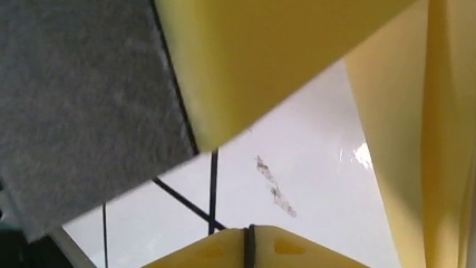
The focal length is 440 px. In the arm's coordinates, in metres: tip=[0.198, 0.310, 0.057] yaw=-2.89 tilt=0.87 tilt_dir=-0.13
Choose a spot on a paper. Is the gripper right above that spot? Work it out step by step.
Paper: at (458, 74)
Spot straight below the gripper: (373, 188)
Gap right in the image ≈ 0.023 m
Gap up in the image ≈ 0.036 m
Image right, in the arm's axes = (cos(yaw), sin(yaw)) = (cos(-2.89), sin(-2.89)) = (-0.969, -0.249)
Image up, in the arm's axes = (-sin(yaw), cos(yaw)) = (0.249, -0.969)
Move = gap right * image right + gap up * image up = 0.023 * (-0.969, -0.249) + 0.036 * (0.249, -0.969) = (-0.013, -0.041) m
Goal = tip + move = (0.198, 0.310) + (-0.013, -0.041) = (0.185, 0.269) m
Length of the move = sqrt((-0.013)^2 + (-0.041)^2) = 0.043 m
Lined up (within 0.02 m)? 0.043 >= 0.02, so no
